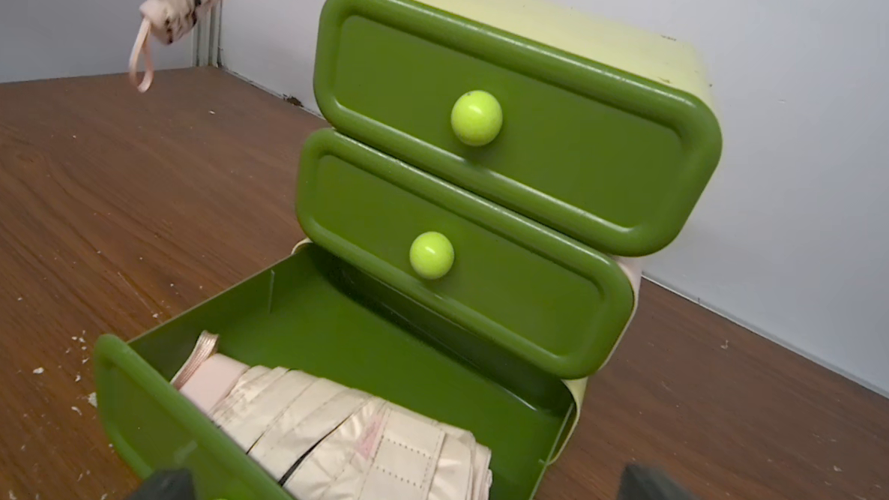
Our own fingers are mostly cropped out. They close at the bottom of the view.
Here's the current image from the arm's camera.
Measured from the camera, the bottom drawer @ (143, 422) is twenty-four centimetres away.
